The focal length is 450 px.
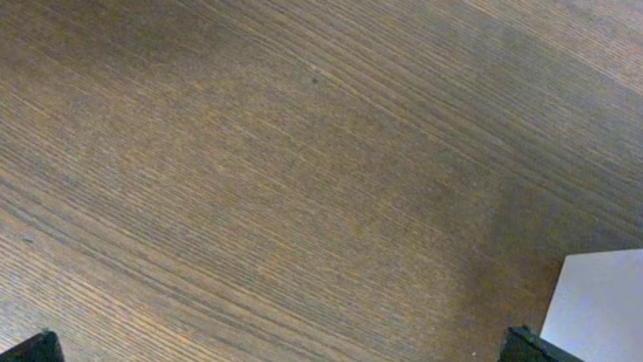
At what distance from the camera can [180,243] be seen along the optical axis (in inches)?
9.83

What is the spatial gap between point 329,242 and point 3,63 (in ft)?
0.739

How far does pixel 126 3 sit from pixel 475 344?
30.2 cm

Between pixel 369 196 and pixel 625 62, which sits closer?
pixel 369 196

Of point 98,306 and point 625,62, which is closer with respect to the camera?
point 98,306

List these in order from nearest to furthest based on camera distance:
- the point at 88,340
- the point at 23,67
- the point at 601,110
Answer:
the point at 88,340
the point at 23,67
the point at 601,110

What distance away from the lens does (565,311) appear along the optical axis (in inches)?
10.49

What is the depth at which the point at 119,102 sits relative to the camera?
0.263 m

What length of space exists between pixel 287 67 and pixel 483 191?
148mm

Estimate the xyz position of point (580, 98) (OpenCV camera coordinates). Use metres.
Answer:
(0.178, -0.057, 0.323)

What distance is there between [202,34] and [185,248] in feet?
0.450

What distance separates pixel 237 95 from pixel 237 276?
11.2 cm

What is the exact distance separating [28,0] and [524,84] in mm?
330

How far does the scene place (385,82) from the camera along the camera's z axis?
299 mm

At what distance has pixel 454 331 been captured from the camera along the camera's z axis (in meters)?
0.267

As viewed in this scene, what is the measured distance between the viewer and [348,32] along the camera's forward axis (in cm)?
30.3

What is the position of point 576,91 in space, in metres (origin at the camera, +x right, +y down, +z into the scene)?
(0.175, -0.062, 0.323)

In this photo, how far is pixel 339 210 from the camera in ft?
0.891

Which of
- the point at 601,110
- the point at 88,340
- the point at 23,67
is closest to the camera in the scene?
the point at 88,340

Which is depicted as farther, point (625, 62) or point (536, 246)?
point (625, 62)

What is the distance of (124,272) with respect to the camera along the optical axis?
0.787 feet

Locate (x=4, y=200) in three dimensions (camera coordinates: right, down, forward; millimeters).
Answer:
(-180, 11, 237)

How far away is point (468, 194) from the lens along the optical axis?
0.951ft
